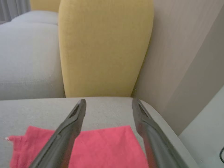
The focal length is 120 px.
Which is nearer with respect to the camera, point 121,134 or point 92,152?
point 92,152

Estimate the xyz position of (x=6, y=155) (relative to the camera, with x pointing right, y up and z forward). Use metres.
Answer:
(-0.174, -0.117, 0.167)

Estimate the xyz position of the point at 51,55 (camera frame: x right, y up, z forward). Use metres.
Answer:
(-0.322, 0.150, 0.607)

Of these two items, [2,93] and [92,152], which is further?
[2,93]

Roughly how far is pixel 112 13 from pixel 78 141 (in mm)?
326

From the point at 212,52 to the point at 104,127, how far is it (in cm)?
33.0

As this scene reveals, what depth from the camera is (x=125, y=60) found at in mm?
415

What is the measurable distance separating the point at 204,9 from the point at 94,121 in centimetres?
37.7

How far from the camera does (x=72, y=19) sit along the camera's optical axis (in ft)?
1.047

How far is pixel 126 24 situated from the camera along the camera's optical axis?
35.1 cm

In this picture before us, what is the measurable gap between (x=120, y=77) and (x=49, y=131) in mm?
320

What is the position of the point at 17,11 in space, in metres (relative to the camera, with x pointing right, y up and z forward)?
(-2.222, 1.715, 2.654)

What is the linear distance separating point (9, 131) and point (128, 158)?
0.760 feet

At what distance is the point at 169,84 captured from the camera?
0.378 metres

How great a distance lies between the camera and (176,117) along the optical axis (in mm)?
421

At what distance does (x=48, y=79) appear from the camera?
46.0 cm

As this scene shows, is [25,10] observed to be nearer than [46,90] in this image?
No

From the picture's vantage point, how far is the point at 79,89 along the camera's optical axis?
434 millimetres

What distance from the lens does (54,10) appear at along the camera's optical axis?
7.120ft

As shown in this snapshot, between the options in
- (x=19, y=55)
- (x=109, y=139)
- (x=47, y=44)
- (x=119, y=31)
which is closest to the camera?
(x=109, y=139)

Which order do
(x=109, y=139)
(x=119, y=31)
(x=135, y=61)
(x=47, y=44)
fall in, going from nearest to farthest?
(x=109, y=139), (x=119, y=31), (x=135, y=61), (x=47, y=44)

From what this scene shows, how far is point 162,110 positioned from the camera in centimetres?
40.5

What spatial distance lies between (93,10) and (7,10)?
360.9 centimetres
